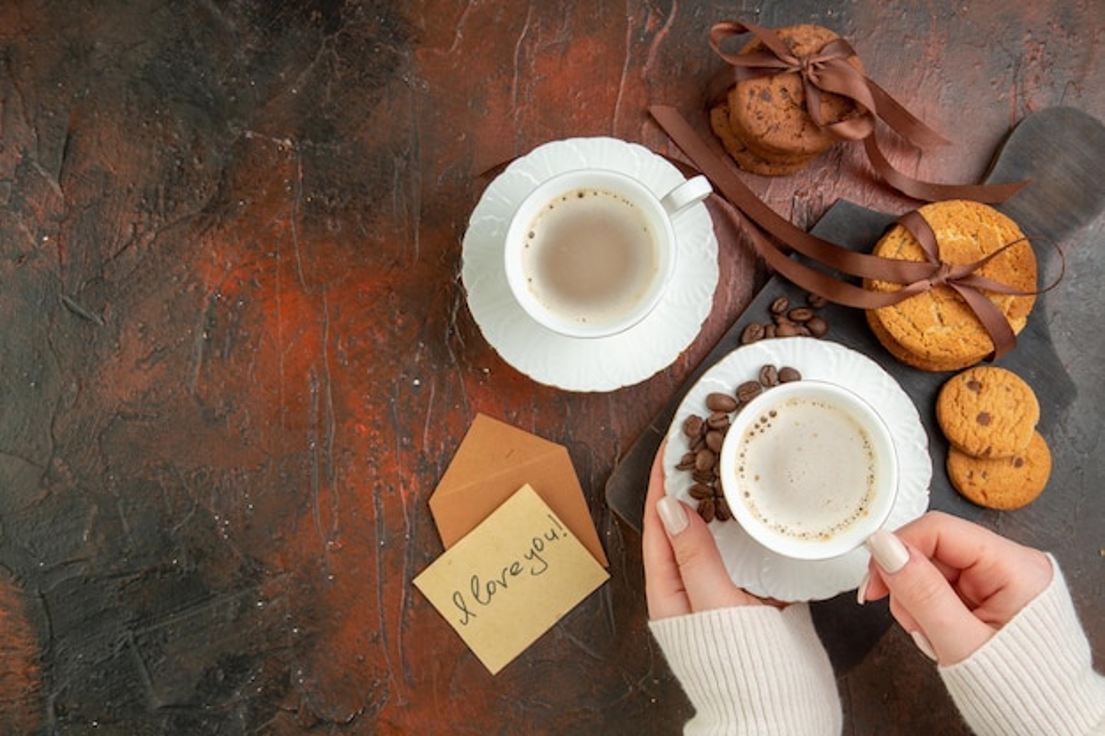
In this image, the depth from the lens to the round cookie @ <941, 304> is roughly 0.707 m.
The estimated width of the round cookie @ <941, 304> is 0.089 m.
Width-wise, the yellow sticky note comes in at 0.085 m.
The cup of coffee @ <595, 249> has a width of 0.120 m.
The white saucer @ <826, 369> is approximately 0.139 m in width.
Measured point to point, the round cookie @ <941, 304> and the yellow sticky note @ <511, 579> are 0.281 m apart.
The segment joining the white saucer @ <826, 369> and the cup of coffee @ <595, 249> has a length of 0.138 m.
